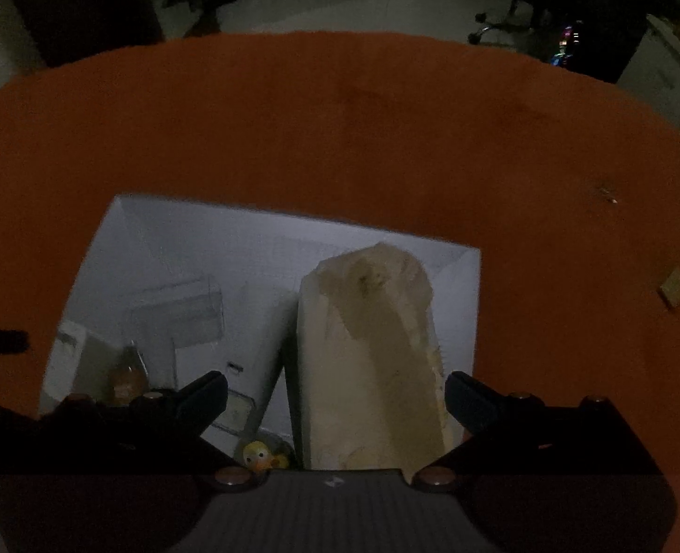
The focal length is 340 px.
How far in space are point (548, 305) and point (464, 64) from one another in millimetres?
387

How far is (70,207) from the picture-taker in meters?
0.358

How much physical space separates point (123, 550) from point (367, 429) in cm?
14.8

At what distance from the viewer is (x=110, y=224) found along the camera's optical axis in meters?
0.297

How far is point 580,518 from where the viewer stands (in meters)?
0.035

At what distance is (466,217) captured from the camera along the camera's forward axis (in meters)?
0.328

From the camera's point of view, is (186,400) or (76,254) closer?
(186,400)

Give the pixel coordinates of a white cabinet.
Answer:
(665, 84)

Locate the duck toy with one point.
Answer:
(259, 454)

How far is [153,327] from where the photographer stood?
25.0 centimetres

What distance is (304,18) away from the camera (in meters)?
1.535

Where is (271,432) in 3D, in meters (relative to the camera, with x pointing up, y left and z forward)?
(-0.103, 0.045, 0.210)

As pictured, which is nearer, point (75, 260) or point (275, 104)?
point (75, 260)

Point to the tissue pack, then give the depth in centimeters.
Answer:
(376, 351), 17.6 centimeters

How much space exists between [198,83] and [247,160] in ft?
0.745

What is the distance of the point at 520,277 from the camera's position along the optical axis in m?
0.299

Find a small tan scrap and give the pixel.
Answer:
(675,285)

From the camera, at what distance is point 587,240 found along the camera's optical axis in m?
0.311

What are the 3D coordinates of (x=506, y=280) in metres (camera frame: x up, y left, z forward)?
(-0.002, -0.156, 0.298)

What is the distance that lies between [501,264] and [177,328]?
0.291 m

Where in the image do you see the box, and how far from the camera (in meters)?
[151, 239], 0.287 meters
